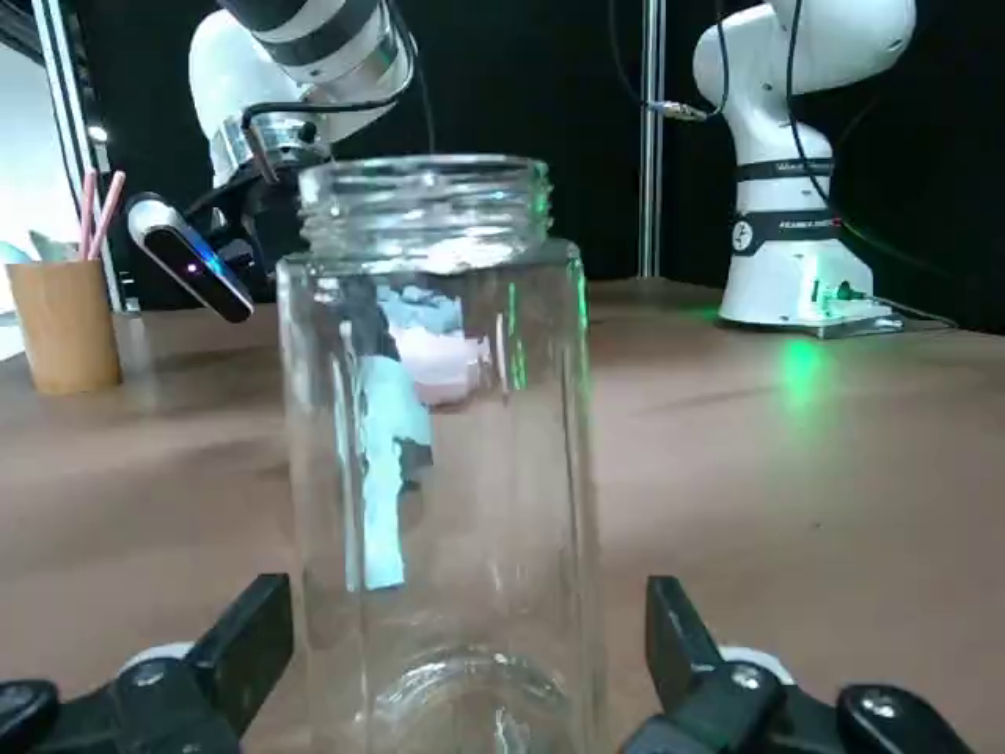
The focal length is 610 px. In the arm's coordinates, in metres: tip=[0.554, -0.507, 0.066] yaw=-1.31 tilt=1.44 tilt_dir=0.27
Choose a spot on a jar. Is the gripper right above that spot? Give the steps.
Jar: at (432, 454)
Spot straight below the gripper: (473, 583)
Error right in the picture: about -0.004 m
Error up in the picture: about -0.022 m, after correcting for the viewing angle (in raw pixels, the point is above the landing spot)
Picture right, in the arm's axes = (cos(yaw), sin(yaw)) = (cos(-1.31), sin(-1.31)) = (0.258, -0.966)
Picture up, in the arm's axes = (-sin(yaw), cos(yaw)) = (0.966, 0.258)
Move = error right * picture right + error up * picture up = -0.004 * (0.258, -0.966) + (-0.022) * (0.966, 0.258) = (-0.022, -0.002) m
Target = tip + move = (0.554, -0.507) + (-0.022, -0.002) = (0.532, -0.509) m
Length of the move = sqrt((-0.022)^2 + (-0.002)^2) = 0.022 m
Lined up (within 0.02 m)? 0.022 >= 0.02, so no
